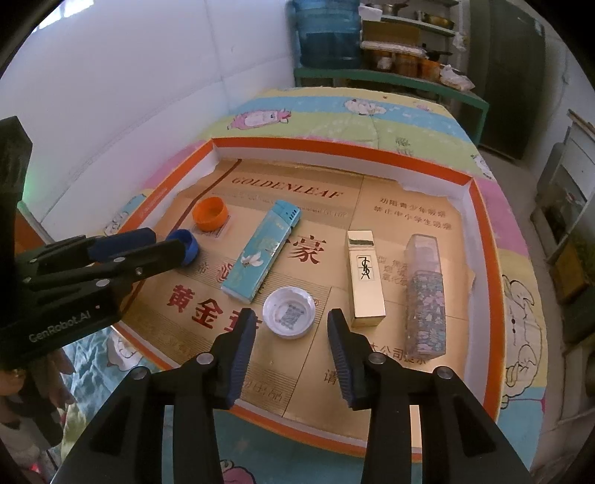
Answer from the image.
[request] Figure out the depth difference between the spot at pixel (106, 175) and the closer spot at pixel (379, 299)
[reply] 10.1 cm.
[request] Figure out the depth difference between the spot at pixel (203, 204) and the closer spot at pixel (113, 376)
[reply] 7.1 cm.
[request] Depth to the spot at pixel (471, 301), please.
[reply] 12.7 cm.
[request] Depth ordering question: the spot at pixel (429, 276) in front of the spot at pixel (207, 288) relative to the camera? Answer yes or no.
[reply] Yes.
[request] What's the spatial distance between the spot at pixel (203, 204) and the spot at pixel (106, 175)?
[reply] 18.9 cm.
